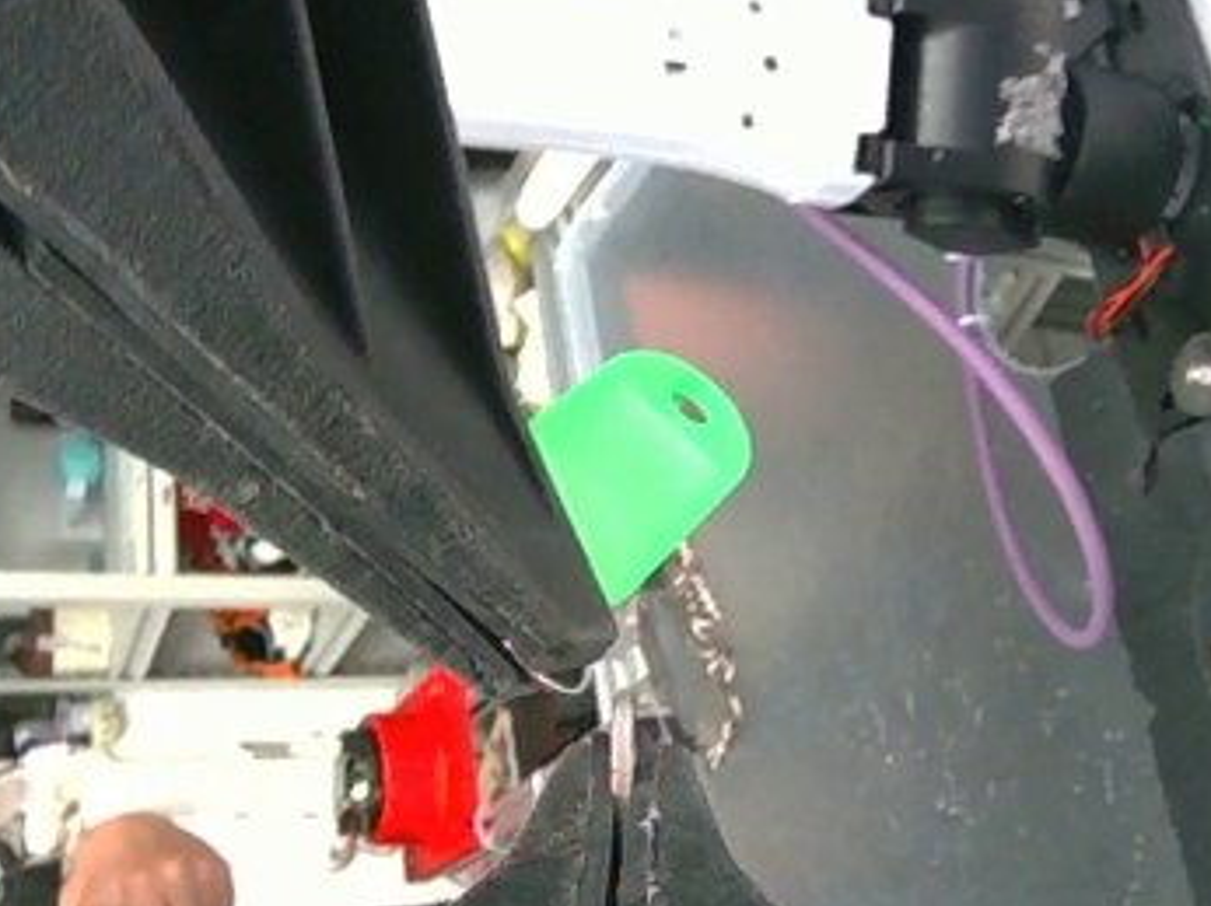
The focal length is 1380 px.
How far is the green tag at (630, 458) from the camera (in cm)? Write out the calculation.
Actual size: about 2.2 cm
Edge pixels: (567, 392), (695, 527)
Apparent size = sqrt((695 - 567)^2 + (527 - 392)^2) = 186 px
Depth = focal length * actual size / apparent size = 1380 * 2.2 / 186 = 16.3 cm
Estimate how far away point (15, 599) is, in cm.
184.5
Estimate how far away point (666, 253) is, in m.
0.883
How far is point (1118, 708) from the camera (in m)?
0.541
